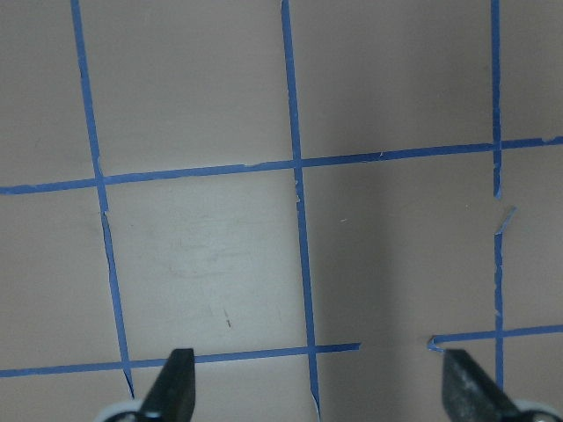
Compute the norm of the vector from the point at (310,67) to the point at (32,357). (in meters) Roughly 0.509 m in a straight line.
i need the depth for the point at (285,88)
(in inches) I'd say 18.9 in.
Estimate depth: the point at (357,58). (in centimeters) About 47.5 cm.
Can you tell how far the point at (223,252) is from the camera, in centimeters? 50.7 cm, roughly.
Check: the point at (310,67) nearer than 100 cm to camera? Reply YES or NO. YES.
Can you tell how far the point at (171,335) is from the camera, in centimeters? The depth is 52.2 cm.
